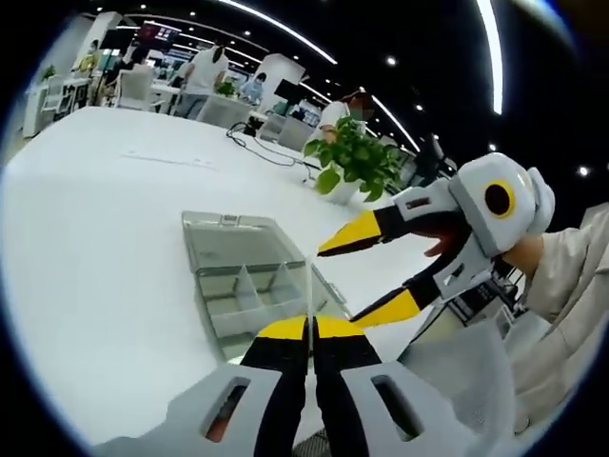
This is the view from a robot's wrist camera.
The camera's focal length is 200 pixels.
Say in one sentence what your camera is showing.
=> Grippers with yellow tips are held over a white table in a busy office.
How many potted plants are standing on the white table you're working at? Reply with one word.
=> One
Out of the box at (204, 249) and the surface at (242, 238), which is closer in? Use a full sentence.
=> For the box at (204, 249) versus the surface at (242, 238), closer to the camera is the box at (204, 249).
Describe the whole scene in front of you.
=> A wide white table fills much of the view, with an open compartmented plastic case, a leafy green plant and a dark cable on it. Two grey and black grippers with yellow tips reach in, one from the bottom and one from the right, where a person's light sleeve can be seen. Behind the table, people are standing and sitting among desks and chairs in an office with a dark ceiling and bright strip lights.
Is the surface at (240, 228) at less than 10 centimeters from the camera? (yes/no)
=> no
